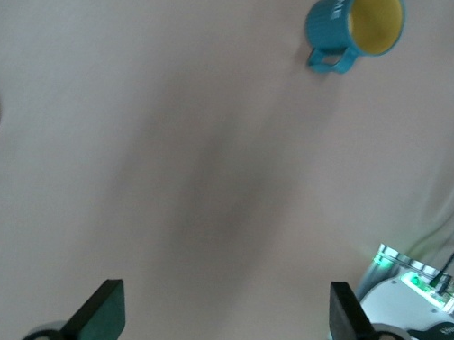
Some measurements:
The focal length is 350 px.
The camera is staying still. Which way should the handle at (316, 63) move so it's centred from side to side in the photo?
left

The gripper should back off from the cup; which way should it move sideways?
left

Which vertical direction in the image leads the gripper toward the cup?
up

